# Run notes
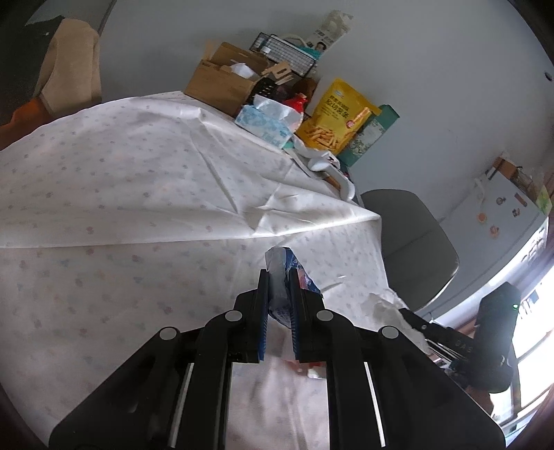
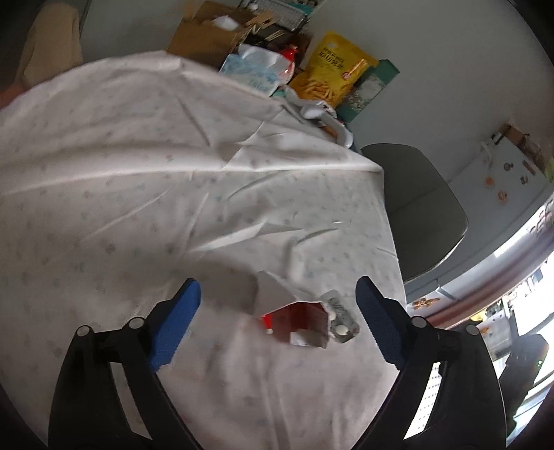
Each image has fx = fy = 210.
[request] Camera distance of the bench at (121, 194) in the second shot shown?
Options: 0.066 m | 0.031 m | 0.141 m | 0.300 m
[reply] 0.141 m
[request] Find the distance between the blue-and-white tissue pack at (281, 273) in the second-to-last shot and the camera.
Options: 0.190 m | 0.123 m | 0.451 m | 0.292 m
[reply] 0.123 m
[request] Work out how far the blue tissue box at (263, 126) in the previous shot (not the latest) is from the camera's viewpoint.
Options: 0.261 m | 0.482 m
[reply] 0.482 m
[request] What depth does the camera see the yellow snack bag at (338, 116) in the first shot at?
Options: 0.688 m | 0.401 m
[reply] 0.688 m
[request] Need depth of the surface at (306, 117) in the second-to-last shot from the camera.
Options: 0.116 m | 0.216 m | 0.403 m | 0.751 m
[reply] 0.751 m
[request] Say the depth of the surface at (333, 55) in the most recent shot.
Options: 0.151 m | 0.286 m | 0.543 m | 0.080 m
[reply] 0.543 m
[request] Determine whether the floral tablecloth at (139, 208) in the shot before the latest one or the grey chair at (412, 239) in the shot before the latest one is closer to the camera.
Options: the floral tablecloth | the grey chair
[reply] the floral tablecloth
